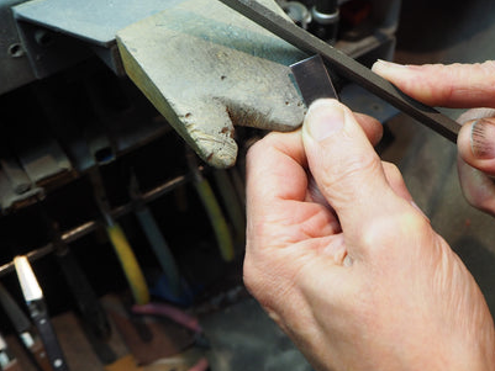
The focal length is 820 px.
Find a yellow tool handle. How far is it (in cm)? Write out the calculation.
Pixel: (128, 264)
Endpoints: (111, 224), (146, 303)
Apparent size = sqrt((146 - 111)**2 + (303 - 224)**2) = 86 px
True size ~ 6.7 cm
Distance = focal length * true size / apparent size = 820 * 6.7 / 86 = 63.9 cm
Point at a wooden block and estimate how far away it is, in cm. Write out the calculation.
Pixel: (214, 72)
Endpoints: (130, 25), (300, 121)
Apparent size = sqrt((300 - 130)**2 + (121 - 25)**2) = 195 px
True size ~ 9.6 cm
Distance = focal length * true size / apparent size = 820 * 9.6 / 195 = 40.4 cm
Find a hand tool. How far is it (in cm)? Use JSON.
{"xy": [303, 41], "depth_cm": 40.3}
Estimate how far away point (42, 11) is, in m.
0.414
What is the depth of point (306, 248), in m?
0.401
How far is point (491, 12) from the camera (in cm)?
70.3
